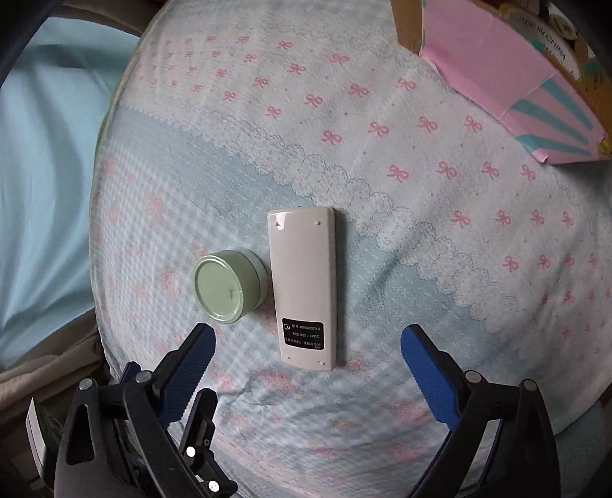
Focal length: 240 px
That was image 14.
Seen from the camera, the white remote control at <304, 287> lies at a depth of 0.199 m.
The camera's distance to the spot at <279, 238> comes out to 0.195 m.
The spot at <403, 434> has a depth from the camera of 0.213 m.
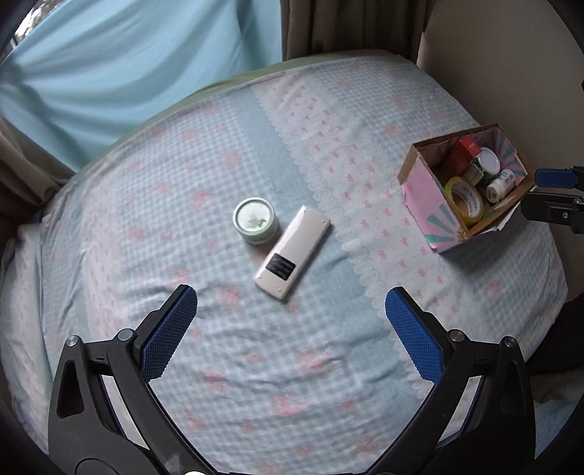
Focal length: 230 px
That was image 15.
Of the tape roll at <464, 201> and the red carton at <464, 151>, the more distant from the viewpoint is the tape roll.
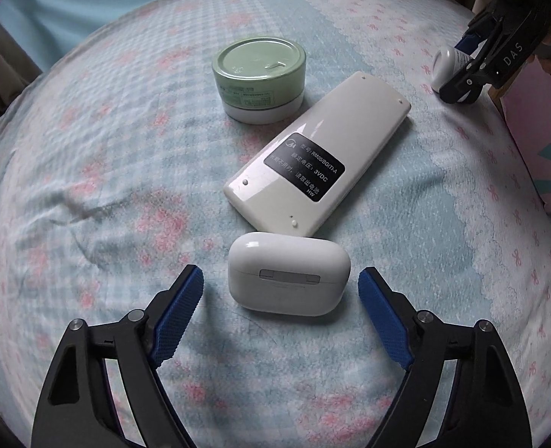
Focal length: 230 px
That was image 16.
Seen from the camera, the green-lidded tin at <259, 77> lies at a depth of 0.127 m.
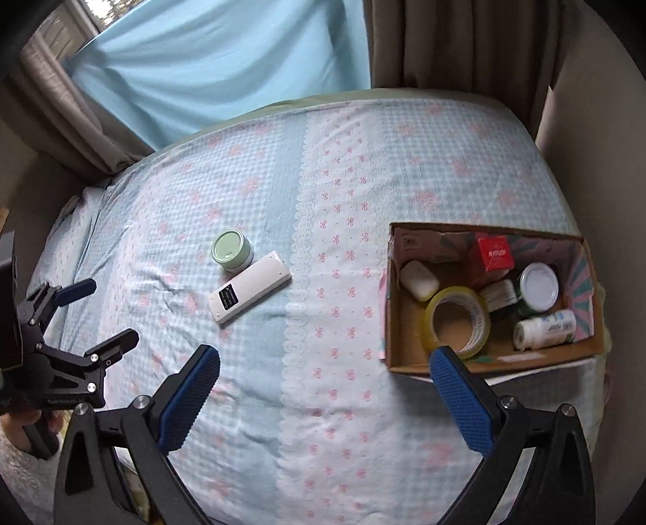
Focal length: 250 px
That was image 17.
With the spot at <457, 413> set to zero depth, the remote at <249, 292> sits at 0.328 m.
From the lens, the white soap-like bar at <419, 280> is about 0.337 m away.
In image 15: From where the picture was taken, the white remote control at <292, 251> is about 0.351 m away.
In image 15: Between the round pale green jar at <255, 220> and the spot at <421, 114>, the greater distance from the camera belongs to the spot at <421, 114>.
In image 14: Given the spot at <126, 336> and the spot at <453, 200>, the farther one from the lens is the spot at <126, 336>.
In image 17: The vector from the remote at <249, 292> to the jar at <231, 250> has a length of 0.082 m.
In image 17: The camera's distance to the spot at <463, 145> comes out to 0.433 m.
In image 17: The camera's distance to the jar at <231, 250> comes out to 0.420 m.
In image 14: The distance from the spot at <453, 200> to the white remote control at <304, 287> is 0.142 m.
